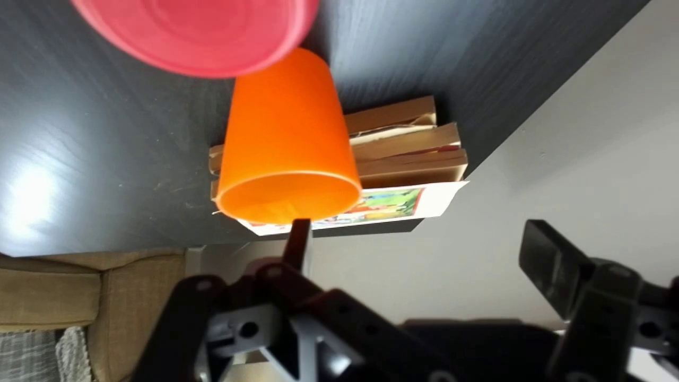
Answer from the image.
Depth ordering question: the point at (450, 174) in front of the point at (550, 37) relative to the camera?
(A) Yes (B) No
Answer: (B) No
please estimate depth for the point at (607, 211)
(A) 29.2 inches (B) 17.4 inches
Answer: (B) 17.4 inches
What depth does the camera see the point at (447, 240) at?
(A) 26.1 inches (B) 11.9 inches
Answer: (A) 26.1 inches
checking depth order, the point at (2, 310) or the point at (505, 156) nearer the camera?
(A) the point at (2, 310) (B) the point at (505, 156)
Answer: (B) the point at (505, 156)
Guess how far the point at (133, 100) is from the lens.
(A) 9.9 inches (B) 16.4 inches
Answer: (A) 9.9 inches
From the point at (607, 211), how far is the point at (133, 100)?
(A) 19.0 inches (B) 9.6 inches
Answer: (A) 19.0 inches
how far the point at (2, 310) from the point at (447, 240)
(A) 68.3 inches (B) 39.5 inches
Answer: (B) 39.5 inches
